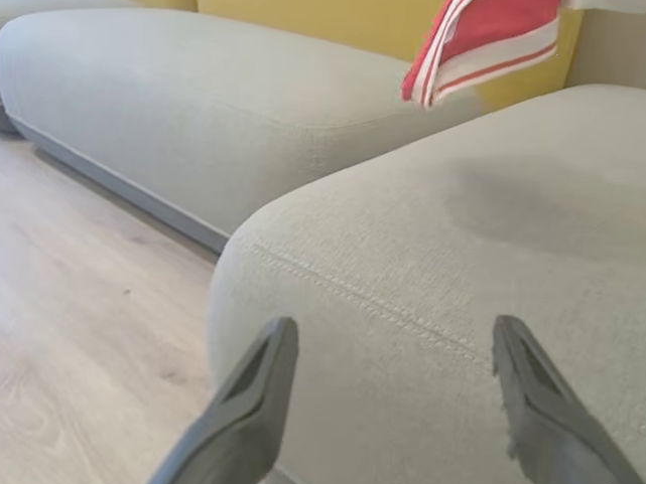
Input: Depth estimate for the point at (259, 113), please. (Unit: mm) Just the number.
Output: 777
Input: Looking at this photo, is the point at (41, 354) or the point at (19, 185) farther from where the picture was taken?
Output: point at (19, 185)
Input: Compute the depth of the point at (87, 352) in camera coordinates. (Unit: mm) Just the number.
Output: 805
